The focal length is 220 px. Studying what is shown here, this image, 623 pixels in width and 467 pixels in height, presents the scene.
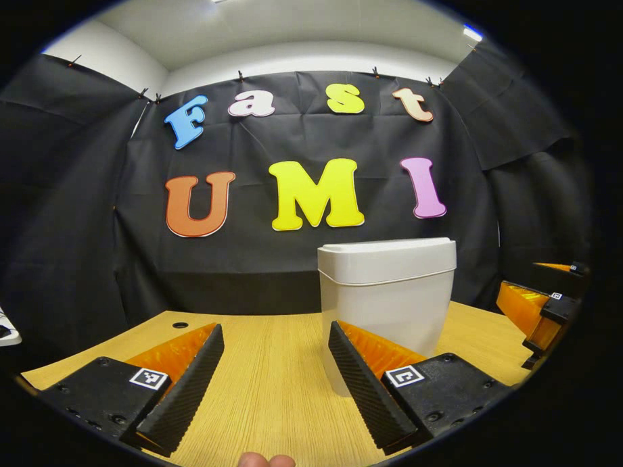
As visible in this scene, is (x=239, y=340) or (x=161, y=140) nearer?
(x=239, y=340)

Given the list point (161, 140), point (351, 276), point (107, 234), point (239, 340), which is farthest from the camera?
point (161, 140)

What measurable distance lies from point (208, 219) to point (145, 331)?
1.650 feet

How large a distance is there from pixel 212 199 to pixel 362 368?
0.80m

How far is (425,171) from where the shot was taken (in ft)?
2.58

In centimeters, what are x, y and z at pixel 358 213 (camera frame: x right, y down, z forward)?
(17.3, -8.1, 78.0)

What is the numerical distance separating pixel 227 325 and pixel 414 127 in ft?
3.81

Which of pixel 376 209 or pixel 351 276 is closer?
pixel 351 276

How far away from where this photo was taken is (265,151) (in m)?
0.78

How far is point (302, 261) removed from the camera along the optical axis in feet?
2.44

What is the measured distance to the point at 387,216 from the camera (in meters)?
0.78

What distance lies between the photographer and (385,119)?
2.709 ft

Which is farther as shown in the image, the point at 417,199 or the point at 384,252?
the point at 417,199

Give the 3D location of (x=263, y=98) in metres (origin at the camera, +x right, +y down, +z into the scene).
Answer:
(-0.193, -0.718, 0.804)

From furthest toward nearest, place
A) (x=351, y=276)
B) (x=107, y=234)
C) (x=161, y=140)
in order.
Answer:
(x=161, y=140) → (x=107, y=234) → (x=351, y=276)

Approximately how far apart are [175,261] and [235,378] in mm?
585

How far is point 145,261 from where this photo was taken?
651 mm

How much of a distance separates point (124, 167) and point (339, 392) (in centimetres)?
112.5

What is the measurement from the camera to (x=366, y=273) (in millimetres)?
225

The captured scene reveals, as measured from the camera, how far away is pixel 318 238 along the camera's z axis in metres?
0.76

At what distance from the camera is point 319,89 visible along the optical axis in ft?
2.75

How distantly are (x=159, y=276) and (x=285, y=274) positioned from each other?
19.35 inches

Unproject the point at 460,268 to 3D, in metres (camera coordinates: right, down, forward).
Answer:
(0.627, 0.158, 0.728)
